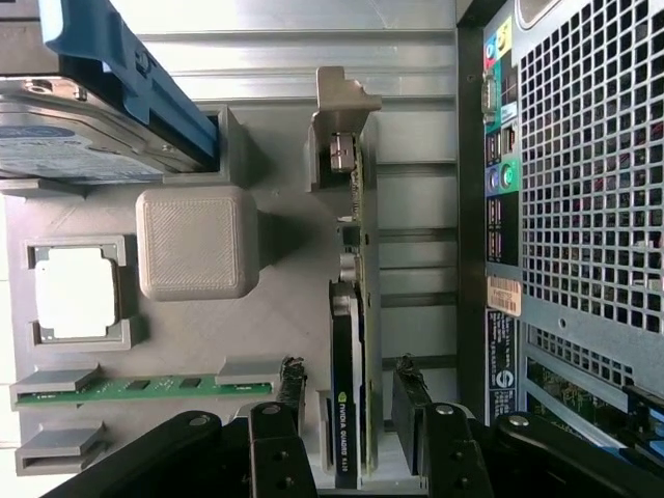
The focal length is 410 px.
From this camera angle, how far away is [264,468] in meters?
0.078

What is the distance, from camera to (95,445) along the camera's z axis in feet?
0.769

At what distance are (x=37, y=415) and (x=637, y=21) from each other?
0.338m

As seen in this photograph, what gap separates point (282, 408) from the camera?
4.15 inches

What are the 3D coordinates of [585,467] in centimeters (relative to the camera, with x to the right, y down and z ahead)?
(5.0, 4.2, 8.0)

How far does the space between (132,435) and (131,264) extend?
104 mm

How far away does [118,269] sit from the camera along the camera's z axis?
0.753 feet

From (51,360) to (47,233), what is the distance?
7.5cm

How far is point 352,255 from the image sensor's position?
0.172 meters

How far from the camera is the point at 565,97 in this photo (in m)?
0.161

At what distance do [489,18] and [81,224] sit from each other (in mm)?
256

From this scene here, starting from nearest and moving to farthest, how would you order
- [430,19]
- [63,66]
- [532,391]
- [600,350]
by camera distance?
[63,66]
[600,350]
[532,391]
[430,19]

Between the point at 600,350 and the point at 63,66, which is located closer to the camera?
the point at 63,66

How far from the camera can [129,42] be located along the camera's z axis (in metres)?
0.104

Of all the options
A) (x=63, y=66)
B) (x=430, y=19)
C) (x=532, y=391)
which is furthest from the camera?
(x=430, y=19)

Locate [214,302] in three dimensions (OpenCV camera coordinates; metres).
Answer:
(-0.070, 0.029, 0.243)

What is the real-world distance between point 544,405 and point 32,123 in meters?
0.246

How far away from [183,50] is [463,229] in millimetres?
196

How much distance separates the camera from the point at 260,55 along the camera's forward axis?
24.3 cm

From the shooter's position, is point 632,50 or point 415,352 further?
point 415,352

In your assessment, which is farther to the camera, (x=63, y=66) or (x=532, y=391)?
(x=532, y=391)

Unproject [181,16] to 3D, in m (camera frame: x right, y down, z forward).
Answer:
(-0.089, -0.141, 0.240)

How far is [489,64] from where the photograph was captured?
222 mm
